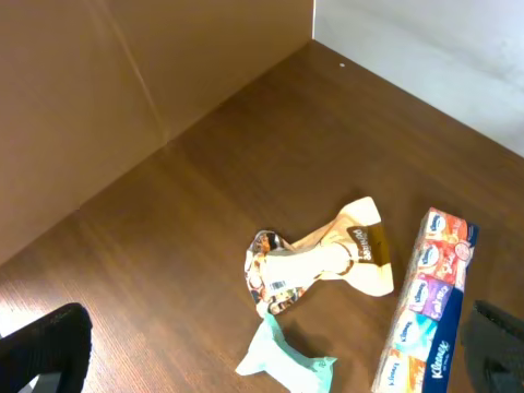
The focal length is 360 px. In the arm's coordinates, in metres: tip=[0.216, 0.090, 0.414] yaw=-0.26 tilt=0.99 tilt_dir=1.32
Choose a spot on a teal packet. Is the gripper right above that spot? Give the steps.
Teal packet: pixel (302, 372)
Going straight down, the gripper lands at: (294, 389)
Offset right in the image ≈ 0.010 m
Offset up in the image ≈ 0.017 m
Image right, in the arm's axes = (cos(yaw), sin(yaw)) = (cos(-0.26), sin(-0.26)) = (0.966, -0.257)
Image up, in the arm's axes = (-sin(yaw), cos(yaw)) = (0.257, 0.966)
Move = offset right × image right + offset up × image up = 0.010 × (0.966, -0.257) + 0.017 × (0.257, 0.966) = (0.014, 0.014) m
Target = tip + move = (0.216, 0.090) + (0.014, 0.014) = (0.230, 0.104) m
Length of the move = √(0.014² + 0.014²) = 0.01980 m
Lined up (within 0.02 m)? 0.01980 < 0.02, so yes
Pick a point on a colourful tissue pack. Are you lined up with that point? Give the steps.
Colourful tissue pack: pixel (418, 349)
Going straight down, the gripper lands at: (294, 389)
Offset right in the image ≈ 0.151 m
Offset up in the image ≈ 0.041 m
Image right, in the arm's axes = (cos(yaw), sin(yaw)) = (cos(-0.26), sin(-0.26)) = (0.966, -0.257)
Image up, in the arm's axes = (-sin(yaw), cos(yaw)) = (0.257, 0.966)
Move = offset right × image right + offset up × image up = 0.151 × (0.966, -0.257) + 0.041 × (0.257, 0.966) = (0.156, 0.001) m
Target = tip + move = (0.216, 0.090) + (0.156, 0.001) = (0.372, 0.091) m
Length of the move = √(0.156² + 0.001²) = 0.156 m
Lined up (within 0.02 m)? 0.156 ≥ 0.02, so no
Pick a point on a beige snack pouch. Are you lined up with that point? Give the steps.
Beige snack pouch: pixel (341, 252)
Going straight down, the gripper lands at: (294, 389)
Offset right in the image ≈ 0.067 m
Offset up in the image ≈ 0.176 m
Image right, in the arm's axes = (cos(yaw), sin(yaw)) = (cos(-0.26), sin(-0.26)) = (0.966, -0.257)
Image up, in the arm's axes = (-sin(yaw), cos(yaw)) = (0.257, 0.966)
Move = offset right × image right + offset up × image up = 0.067 × (0.966, -0.257) + 0.176 × (0.257, 0.966) = (0.110, 0.153) m
Target = tip + move = (0.216, 0.090) + (0.110, 0.153) = (0.326, 0.243) m
Length of the move = √(0.110² + 0.153²) = 0.188 m
Lined up (within 0.02 m)? 0.188 ≥ 0.02, so no
